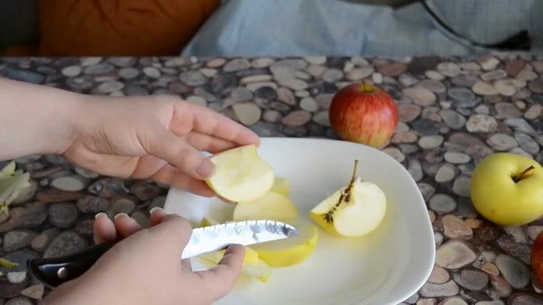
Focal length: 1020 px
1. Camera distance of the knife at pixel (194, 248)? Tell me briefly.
32.5 inches from the camera.
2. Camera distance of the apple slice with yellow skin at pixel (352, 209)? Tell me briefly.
35.4 inches from the camera.
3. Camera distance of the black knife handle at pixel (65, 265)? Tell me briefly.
29.6 inches from the camera.
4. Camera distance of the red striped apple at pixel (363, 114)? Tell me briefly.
39.4 inches from the camera.
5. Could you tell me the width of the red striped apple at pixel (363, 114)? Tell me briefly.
2.7 inches
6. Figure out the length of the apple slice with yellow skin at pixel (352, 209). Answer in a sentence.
I'd guess 2.6 inches.
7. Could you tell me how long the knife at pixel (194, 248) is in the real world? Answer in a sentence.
I'd say 8.5 inches.
